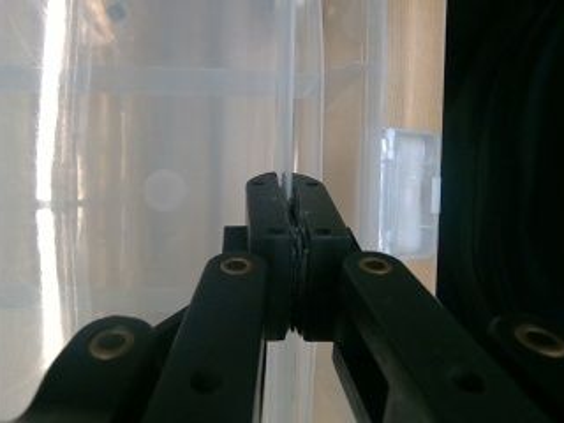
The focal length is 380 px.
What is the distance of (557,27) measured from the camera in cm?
28.6

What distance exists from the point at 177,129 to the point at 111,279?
0.348ft

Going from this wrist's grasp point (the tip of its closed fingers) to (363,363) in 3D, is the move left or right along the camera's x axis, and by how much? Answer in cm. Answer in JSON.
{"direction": "right", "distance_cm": 1.9}

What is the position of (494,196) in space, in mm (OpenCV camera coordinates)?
(159, -11, 300)

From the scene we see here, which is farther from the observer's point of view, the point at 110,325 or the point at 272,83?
the point at 272,83

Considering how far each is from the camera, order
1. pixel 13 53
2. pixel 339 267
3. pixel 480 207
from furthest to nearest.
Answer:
1. pixel 480 207
2. pixel 13 53
3. pixel 339 267

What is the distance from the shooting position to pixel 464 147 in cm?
31.4

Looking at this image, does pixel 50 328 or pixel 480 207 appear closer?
pixel 50 328

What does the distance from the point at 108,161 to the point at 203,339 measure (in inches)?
8.24

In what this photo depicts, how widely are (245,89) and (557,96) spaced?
0.214m

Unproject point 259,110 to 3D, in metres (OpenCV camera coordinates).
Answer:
(-0.015, -0.066, 0.250)

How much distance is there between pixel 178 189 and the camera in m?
0.246

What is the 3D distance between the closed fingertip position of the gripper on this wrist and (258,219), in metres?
0.014

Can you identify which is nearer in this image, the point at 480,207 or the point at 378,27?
the point at 378,27

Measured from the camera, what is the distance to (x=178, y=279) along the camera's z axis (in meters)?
0.243

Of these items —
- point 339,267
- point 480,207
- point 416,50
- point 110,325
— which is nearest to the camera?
point 110,325

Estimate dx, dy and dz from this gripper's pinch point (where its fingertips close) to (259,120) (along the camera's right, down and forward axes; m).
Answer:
(-0.011, -0.055, 0.142)

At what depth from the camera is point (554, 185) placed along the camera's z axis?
0.898ft

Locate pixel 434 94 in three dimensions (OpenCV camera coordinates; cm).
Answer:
(11.0, -8.5, 28.5)

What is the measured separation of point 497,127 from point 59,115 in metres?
0.308

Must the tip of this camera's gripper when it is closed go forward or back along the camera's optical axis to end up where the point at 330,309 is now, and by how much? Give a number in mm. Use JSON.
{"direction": "back", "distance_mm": 19}

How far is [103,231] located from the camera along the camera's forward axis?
0.784 feet

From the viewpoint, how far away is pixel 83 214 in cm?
23.6

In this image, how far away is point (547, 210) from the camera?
278 mm

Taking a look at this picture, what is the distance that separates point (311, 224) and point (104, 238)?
0.191m

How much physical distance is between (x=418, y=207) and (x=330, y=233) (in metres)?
0.148

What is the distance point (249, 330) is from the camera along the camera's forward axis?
0.061 m
